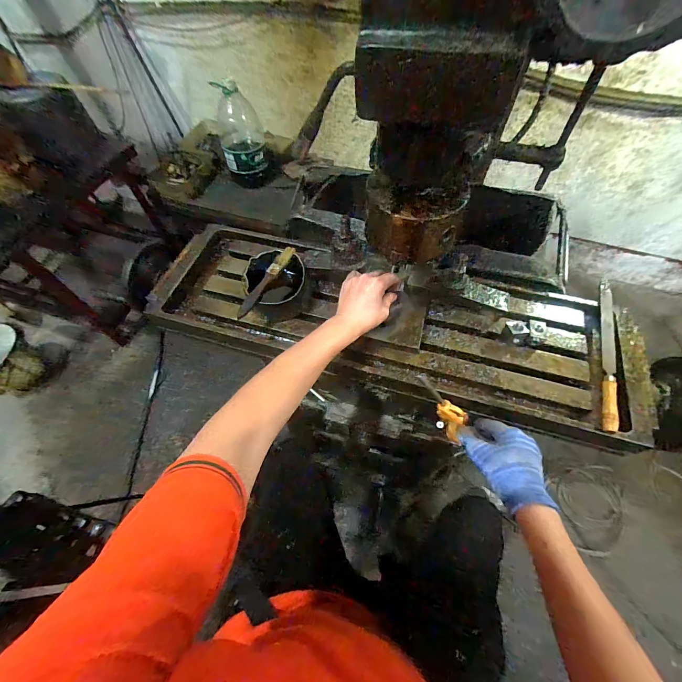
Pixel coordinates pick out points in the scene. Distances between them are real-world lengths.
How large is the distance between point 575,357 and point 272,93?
1771mm

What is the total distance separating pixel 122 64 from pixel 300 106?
87.6 centimetres

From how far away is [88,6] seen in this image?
4.676ft

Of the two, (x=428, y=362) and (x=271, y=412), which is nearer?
(x=271, y=412)

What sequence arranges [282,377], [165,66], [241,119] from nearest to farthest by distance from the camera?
[282,377], [241,119], [165,66]

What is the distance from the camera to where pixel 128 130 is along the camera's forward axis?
5.252 ft

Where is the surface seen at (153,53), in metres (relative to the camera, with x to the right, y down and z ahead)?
(-0.913, -1.400, 1.565)

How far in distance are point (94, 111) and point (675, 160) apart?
233.0 cm

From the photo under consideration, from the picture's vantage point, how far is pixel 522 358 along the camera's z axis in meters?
0.502

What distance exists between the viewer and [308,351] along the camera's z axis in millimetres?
393

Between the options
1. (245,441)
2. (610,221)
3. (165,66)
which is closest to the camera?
(245,441)

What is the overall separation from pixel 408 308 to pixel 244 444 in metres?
0.347

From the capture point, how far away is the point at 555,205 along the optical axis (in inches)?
24.58

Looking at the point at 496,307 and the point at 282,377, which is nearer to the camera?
the point at 282,377

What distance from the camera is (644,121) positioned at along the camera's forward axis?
1.143 meters

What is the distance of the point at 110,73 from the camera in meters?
1.557

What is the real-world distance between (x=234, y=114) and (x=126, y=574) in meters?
1.476

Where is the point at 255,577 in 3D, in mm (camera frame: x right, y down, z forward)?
(-157, 432, 587)

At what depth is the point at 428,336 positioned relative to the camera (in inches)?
20.42

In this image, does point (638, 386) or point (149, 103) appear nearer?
point (638, 386)

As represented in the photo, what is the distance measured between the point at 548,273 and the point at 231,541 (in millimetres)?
613

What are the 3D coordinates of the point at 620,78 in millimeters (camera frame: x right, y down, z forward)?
(935, -877, 1074)

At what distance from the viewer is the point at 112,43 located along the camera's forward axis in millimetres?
1518
